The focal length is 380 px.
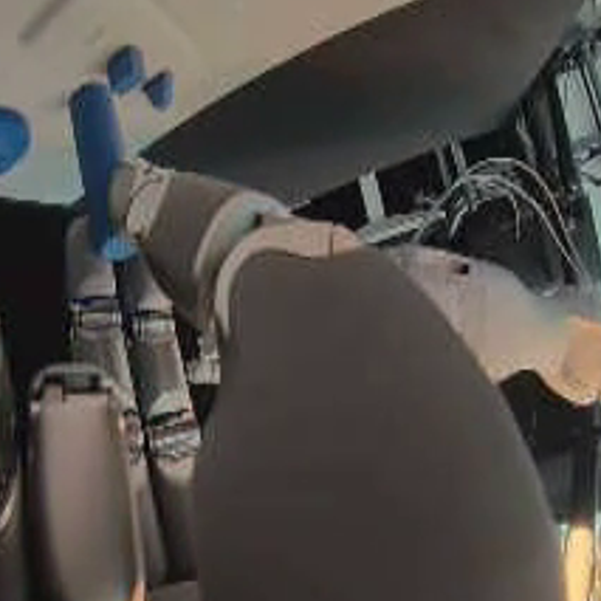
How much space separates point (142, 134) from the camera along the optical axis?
1.052 ft

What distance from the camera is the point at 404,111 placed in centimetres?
49.4

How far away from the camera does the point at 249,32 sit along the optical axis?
249mm

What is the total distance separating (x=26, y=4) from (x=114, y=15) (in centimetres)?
5.1

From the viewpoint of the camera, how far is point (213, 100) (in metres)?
0.316

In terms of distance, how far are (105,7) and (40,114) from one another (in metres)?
0.097

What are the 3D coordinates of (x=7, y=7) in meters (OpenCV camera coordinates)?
(-0.143, -0.128, 0.138)

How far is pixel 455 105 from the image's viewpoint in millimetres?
516

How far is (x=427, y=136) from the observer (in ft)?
2.013

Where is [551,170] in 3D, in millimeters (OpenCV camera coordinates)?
(450, -191, 603)

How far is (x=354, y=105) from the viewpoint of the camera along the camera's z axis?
17.15 inches

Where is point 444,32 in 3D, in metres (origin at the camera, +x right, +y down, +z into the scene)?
(0.145, -0.209, 0.334)

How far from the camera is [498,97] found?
525 millimetres

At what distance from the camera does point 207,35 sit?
234 millimetres

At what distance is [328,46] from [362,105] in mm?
145

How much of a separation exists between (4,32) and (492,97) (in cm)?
59.0
